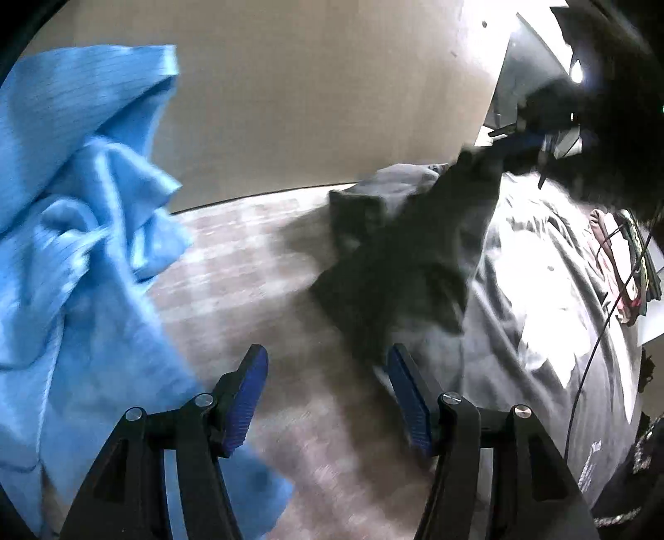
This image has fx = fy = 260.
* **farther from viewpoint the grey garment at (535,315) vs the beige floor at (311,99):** grey garment
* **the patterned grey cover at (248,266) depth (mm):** 163
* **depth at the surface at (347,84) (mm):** 142
